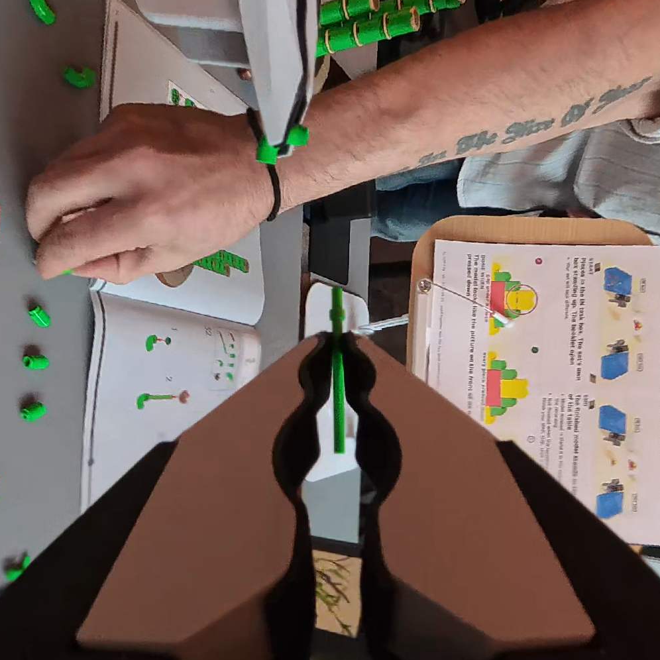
**How far does the camera sit from the surface at (x=230, y=49)?
[1] 34.8 cm [2] 74.1 cm [3] 50.8 cm [4] 23.8 cm**
[4] 23.8 cm

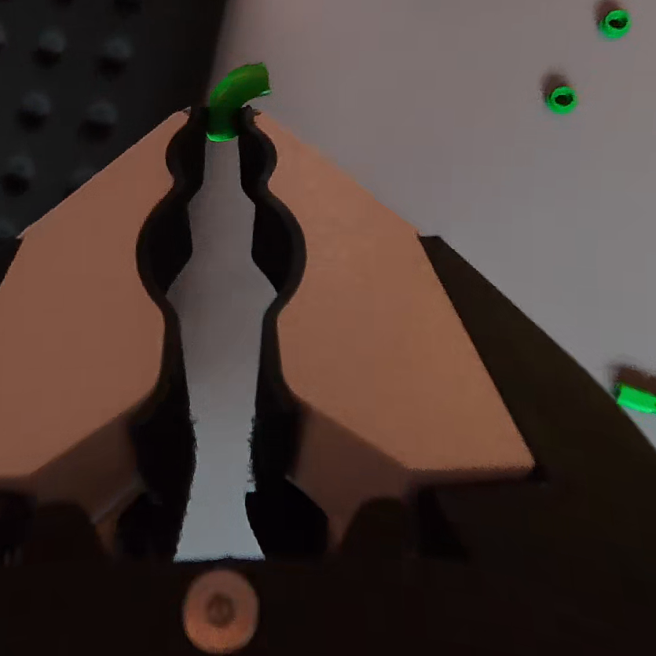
**How far does the camera sit from the surface at (x=128, y=119)?
[1] 17.9 cm [2] 11.2 cm [3] 7.1 cm**
[1] 17.9 cm

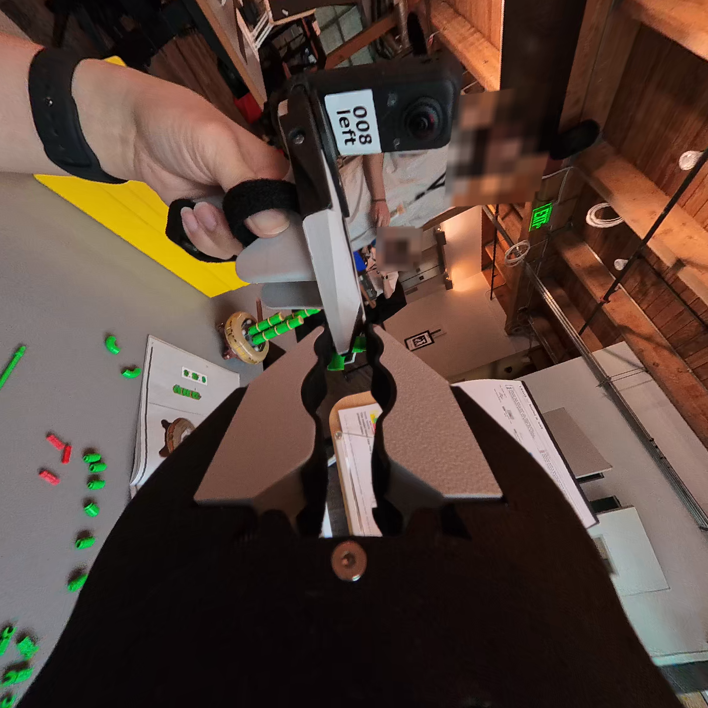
**How far does the camera sit from the surface at (x=232, y=66)?
[1] 126.3 cm [2] 211.1 cm**
[1] 126.3 cm

